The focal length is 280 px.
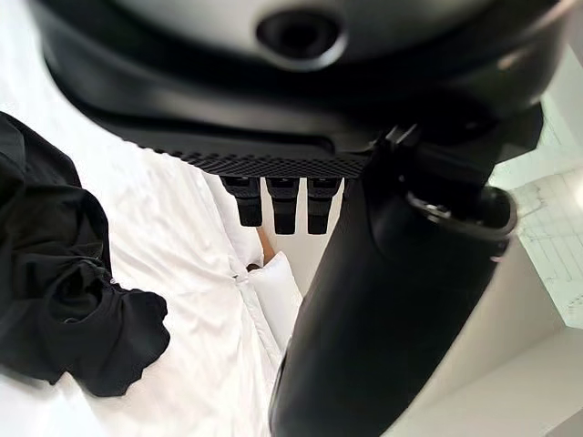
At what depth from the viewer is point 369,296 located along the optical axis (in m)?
0.06

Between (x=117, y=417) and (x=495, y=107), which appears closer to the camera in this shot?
(x=495, y=107)

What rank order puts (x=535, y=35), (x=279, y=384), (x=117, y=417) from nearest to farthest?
1. (x=535, y=35)
2. (x=279, y=384)
3. (x=117, y=417)

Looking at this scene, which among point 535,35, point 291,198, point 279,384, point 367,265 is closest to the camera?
point 535,35

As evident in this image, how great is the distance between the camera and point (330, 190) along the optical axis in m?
0.15

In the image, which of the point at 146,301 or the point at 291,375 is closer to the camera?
the point at 291,375

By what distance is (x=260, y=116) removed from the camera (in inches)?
2.09

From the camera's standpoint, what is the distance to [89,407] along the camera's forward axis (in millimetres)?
287

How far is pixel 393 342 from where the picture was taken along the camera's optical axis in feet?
0.21

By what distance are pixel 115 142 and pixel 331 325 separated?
79.8 cm

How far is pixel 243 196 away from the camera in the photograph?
16.9 cm

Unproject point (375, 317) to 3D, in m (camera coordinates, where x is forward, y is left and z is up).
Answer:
(0.064, -0.016, -0.020)

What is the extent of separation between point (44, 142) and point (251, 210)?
364mm

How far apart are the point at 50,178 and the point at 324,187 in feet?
1.25

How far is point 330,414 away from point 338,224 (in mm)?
54

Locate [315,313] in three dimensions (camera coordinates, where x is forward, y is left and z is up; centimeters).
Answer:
(7.4, -0.3, -2.3)

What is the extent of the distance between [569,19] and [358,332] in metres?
0.07

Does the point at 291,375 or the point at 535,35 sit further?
the point at 291,375

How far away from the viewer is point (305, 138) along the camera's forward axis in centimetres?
5.9

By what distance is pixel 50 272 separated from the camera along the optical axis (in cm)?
28.1

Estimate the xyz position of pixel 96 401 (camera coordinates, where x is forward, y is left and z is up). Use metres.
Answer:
(0.298, 0.227, -0.188)

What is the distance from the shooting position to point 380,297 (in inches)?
2.45
